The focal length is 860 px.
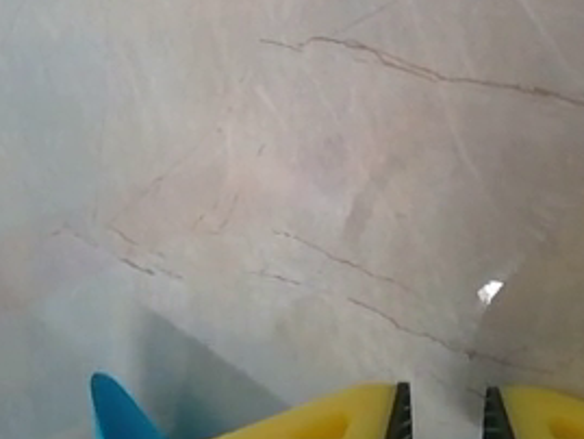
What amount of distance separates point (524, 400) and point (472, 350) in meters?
0.012

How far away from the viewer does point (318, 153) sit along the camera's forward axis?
0.104 m

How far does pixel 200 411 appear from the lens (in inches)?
5.71

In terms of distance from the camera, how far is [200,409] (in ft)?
0.475

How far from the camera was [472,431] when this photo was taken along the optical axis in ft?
0.326

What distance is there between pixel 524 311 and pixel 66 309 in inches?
4.18

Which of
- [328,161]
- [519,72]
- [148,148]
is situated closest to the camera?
[519,72]

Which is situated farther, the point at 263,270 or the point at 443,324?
the point at 263,270

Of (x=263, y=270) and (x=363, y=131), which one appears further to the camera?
(x=263, y=270)

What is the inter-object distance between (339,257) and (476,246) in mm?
22

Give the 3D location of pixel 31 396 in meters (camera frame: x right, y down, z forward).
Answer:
(-0.054, 0.036, 0.198)

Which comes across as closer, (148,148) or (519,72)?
(519,72)

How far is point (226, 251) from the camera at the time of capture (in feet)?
0.410

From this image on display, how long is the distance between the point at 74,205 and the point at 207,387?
41 millimetres

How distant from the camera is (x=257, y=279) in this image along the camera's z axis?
0.399 ft

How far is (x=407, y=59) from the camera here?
0.088 m

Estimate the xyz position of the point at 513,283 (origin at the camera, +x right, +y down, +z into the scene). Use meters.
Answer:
(0.023, 0.007, 0.087)

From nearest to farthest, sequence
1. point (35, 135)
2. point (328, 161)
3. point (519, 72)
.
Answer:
point (519, 72), point (328, 161), point (35, 135)

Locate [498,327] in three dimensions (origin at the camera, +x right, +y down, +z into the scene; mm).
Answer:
(22, 11, 91)

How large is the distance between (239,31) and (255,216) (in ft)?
0.082

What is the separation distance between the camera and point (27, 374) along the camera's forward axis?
0.196 m

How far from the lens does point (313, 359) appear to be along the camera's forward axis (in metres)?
0.118
